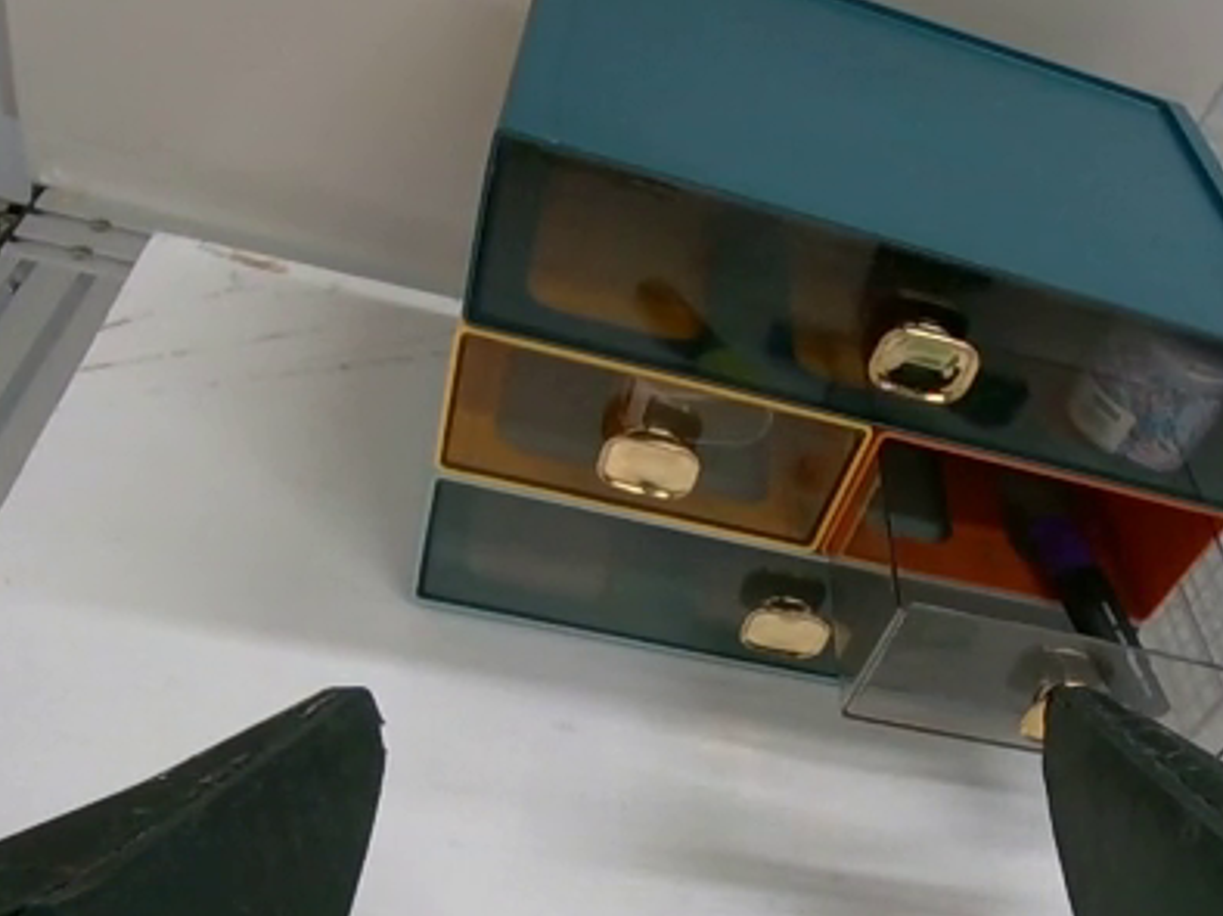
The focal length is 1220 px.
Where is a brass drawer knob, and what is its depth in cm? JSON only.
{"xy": [780, 625], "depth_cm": 54.1}
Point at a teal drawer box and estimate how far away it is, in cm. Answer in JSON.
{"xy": [780, 187], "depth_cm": 42.1}
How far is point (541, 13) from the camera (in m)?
0.459
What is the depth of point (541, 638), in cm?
55.3
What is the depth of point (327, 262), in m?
0.731
